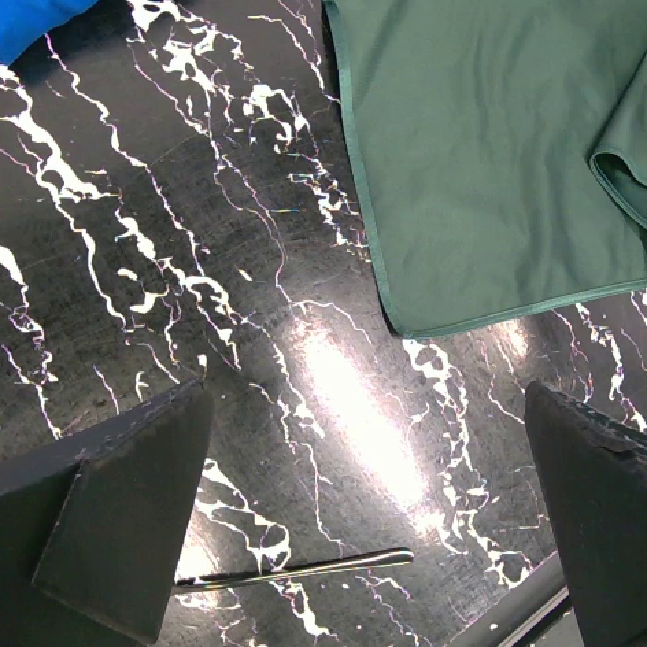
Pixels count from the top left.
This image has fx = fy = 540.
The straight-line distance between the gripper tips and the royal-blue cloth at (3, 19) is 29 cm.
